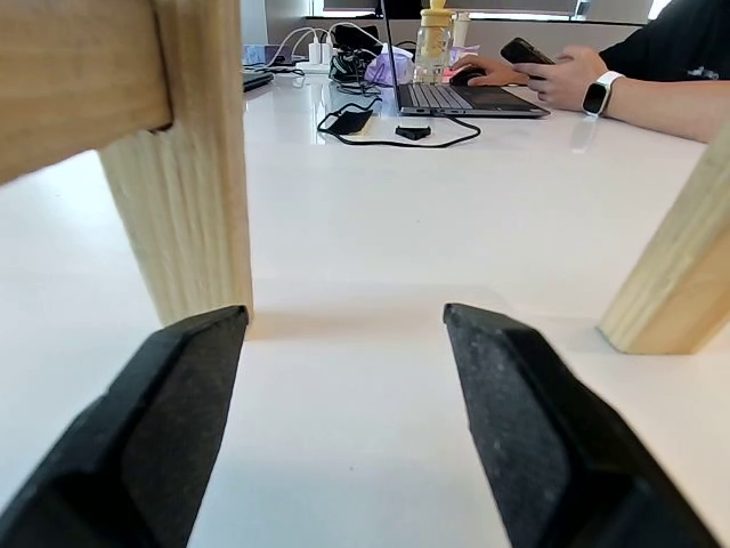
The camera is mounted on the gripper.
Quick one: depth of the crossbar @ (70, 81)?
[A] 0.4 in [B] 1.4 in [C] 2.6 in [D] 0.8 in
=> [C]
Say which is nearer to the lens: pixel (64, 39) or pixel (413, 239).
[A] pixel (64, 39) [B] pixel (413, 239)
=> [A]
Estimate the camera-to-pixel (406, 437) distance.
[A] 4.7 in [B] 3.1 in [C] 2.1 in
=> [A]
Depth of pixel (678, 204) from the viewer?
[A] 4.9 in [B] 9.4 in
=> [A]
